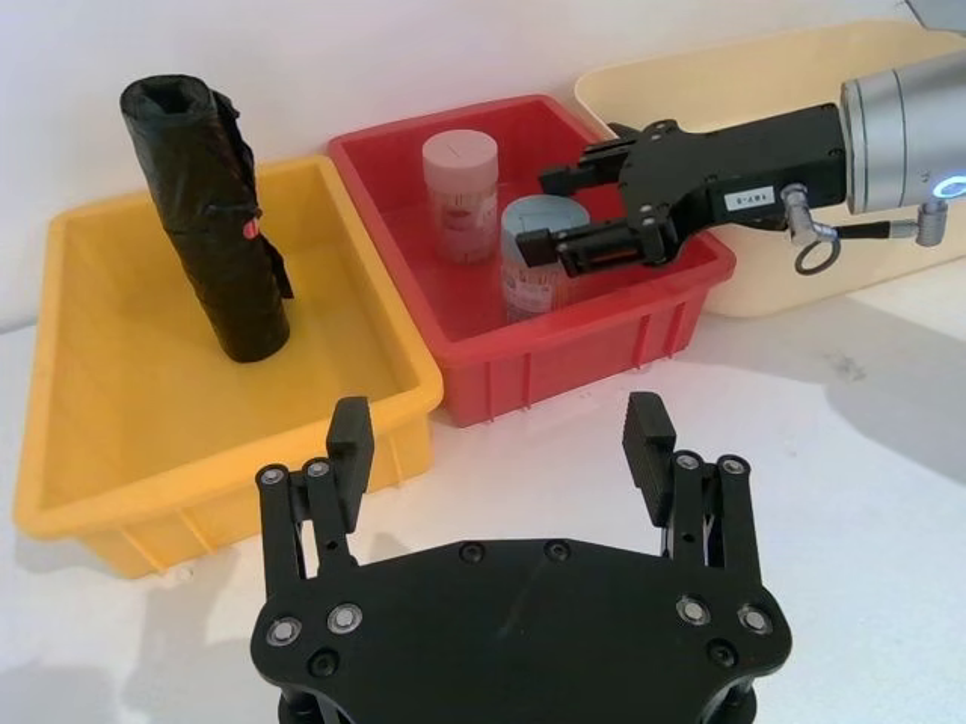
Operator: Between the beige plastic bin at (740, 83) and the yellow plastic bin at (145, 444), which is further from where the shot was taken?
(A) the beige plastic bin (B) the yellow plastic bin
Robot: A
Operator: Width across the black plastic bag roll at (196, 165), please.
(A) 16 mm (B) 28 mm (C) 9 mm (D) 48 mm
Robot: D
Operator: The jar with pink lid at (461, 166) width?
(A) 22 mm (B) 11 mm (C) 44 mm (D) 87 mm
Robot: C
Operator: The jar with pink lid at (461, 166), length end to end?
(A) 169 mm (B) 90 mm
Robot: B
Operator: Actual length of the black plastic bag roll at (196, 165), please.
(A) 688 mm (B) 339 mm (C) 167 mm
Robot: C
